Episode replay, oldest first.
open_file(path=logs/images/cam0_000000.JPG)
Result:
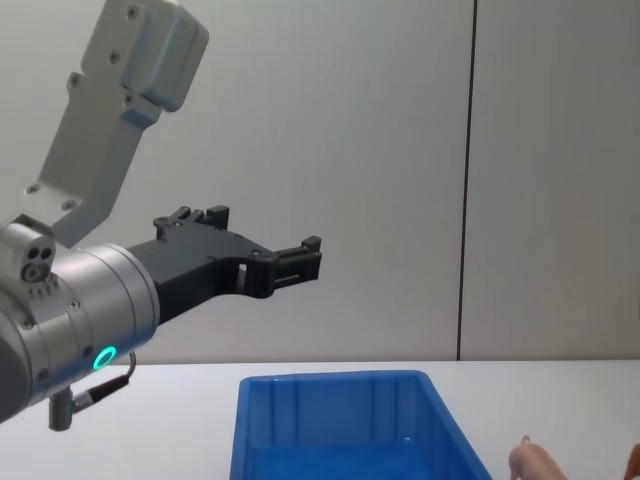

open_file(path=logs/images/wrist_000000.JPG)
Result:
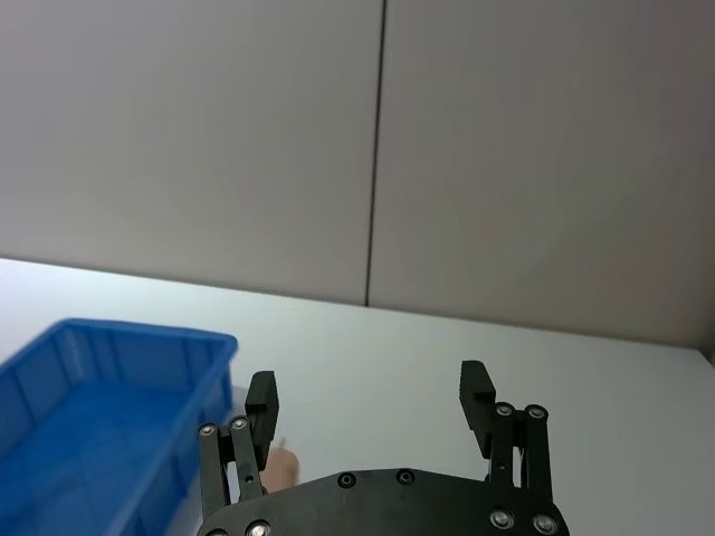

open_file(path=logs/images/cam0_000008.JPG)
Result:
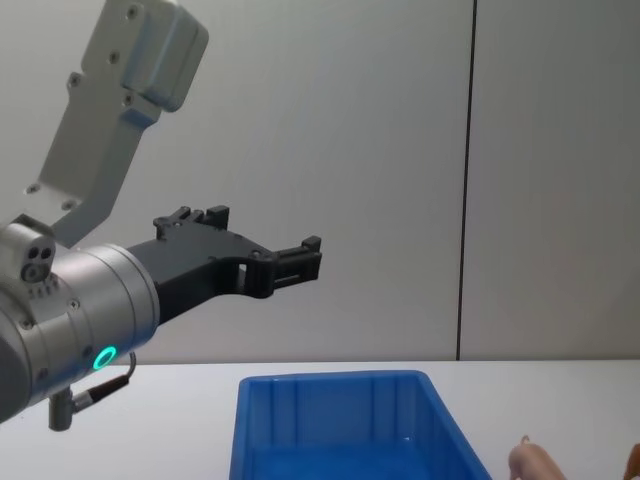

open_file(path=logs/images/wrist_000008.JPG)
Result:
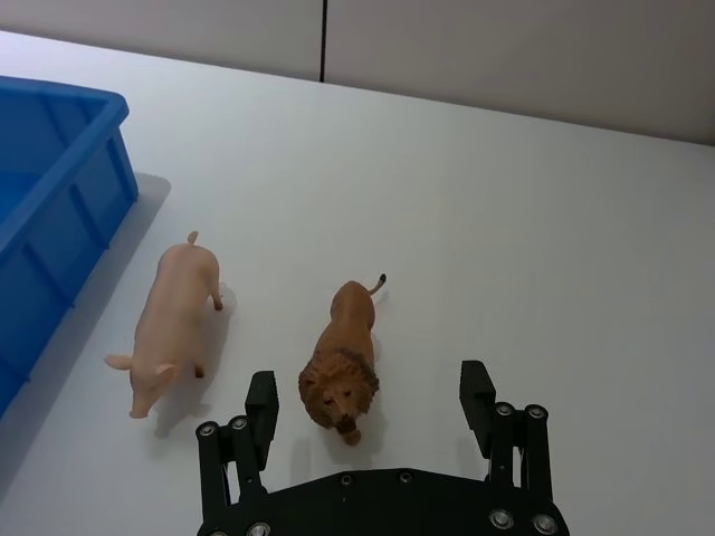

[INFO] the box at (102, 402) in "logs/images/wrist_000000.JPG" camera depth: 41.4 cm
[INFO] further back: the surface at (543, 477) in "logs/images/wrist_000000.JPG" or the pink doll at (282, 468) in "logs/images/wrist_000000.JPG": the pink doll at (282, 468) in "logs/images/wrist_000000.JPG"
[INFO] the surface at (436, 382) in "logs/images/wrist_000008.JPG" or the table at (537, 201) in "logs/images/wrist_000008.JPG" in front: the surface at (436, 382) in "logs/images/wrist_000008.JPG"
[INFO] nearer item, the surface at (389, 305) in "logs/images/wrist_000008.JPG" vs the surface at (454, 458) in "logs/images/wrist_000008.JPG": the surface at (454, 458) in "logs/images/wrist_000008.JPG"
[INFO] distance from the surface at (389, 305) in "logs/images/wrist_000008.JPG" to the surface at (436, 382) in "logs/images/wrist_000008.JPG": 5.8 cm
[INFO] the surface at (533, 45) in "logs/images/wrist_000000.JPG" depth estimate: 43.5 cm
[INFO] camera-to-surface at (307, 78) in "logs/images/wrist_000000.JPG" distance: 49.4 cm
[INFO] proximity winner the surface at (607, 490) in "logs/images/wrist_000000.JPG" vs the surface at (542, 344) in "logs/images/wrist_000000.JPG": the surface at (607, 490) in "logs/images/wrist_000000.JPG"
